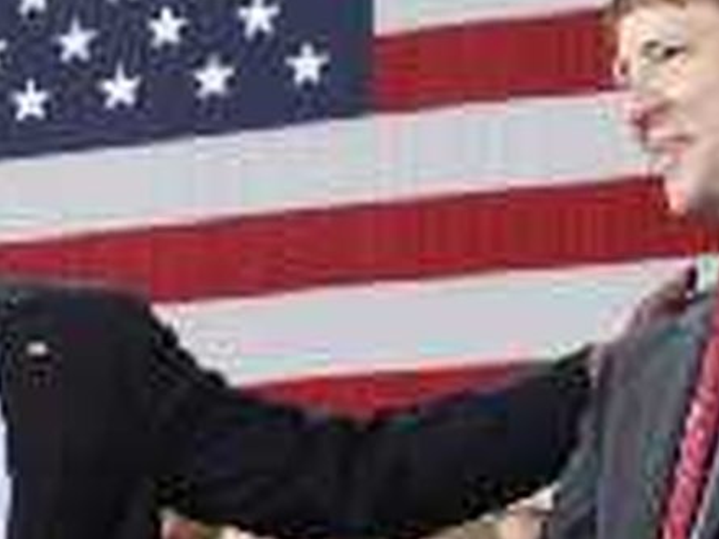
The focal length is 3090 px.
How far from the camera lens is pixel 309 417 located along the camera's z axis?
2800 mm

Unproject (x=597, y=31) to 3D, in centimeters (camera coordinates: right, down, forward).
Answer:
(42, -42, 544)

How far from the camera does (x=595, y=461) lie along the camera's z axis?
2353 mm

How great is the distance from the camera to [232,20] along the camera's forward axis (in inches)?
232

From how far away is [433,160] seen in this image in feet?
18.5

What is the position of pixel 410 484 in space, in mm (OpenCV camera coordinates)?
(46, 191, 2743)

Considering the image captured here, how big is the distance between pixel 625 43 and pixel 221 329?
372 centimetres

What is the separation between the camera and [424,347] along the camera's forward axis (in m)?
5.59

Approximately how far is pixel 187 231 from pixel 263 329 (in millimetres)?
254

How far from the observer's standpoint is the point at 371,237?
5.68 m

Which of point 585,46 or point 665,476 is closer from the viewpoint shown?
point 665,476

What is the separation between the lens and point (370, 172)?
5.71 m

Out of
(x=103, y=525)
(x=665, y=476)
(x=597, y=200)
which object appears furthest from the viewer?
(x=597, y=200)

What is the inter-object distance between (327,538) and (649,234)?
2.69 metres

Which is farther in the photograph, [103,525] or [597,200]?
[597,200]

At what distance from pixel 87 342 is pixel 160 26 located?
11.1 feet

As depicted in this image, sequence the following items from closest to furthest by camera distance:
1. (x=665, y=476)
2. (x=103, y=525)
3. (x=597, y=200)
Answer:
(x=665, y=476), (x=103, y=525), (x=597, y=200)

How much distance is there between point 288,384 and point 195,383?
302 centimetres

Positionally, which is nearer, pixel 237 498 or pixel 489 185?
pixel 237 498

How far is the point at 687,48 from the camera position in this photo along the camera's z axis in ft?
6.90

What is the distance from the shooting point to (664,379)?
86.3 inches

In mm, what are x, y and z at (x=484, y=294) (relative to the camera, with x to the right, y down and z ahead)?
(223, 45, 5523)

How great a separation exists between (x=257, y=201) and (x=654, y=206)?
2.80 feet
